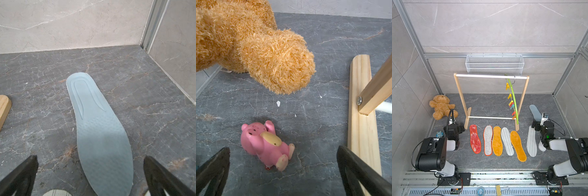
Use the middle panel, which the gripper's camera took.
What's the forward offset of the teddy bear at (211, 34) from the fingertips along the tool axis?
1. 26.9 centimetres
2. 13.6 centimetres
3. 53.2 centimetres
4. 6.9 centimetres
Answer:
4. 6.9 centimetres
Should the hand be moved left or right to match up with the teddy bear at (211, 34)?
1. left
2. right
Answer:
1. left
